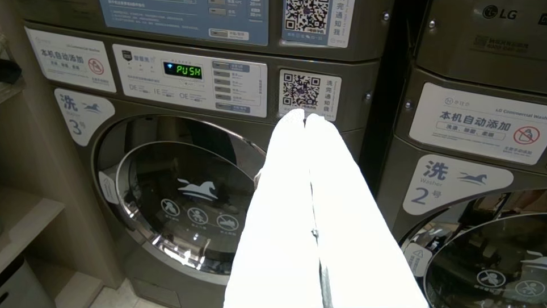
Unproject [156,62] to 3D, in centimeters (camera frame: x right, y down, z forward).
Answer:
(-20.1, -15.7, 64.0)

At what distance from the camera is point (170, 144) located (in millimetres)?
780

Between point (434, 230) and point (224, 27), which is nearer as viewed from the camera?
point (224, 27)

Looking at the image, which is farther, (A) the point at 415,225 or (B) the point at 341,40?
(A) the point at 415,225

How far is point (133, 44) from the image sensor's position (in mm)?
628

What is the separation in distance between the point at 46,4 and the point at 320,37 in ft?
1.528

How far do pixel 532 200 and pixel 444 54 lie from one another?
1.031 ft

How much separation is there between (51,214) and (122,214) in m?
0.248

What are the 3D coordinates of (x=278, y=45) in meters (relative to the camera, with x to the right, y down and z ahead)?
(0.007, -0.166, 0.571)

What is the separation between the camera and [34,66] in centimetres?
76.9

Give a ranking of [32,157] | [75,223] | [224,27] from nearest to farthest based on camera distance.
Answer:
1. [224,27]
2. [32,157]
3. [75,223]

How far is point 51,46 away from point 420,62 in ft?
2.107

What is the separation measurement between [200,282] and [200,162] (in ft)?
1.572

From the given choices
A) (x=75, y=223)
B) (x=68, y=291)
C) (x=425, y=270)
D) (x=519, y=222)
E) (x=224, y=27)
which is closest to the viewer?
(x=224, y=27)

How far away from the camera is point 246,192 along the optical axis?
0.804m

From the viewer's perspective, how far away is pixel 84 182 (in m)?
0.998

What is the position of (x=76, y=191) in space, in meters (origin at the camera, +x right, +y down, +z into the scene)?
(-0.531, 0.102, 1.005)

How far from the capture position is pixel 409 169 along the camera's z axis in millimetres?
663

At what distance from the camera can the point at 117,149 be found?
82.9 cm

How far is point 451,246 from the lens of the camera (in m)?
0.758

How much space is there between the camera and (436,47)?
52.7cm

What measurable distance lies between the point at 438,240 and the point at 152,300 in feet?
3.234
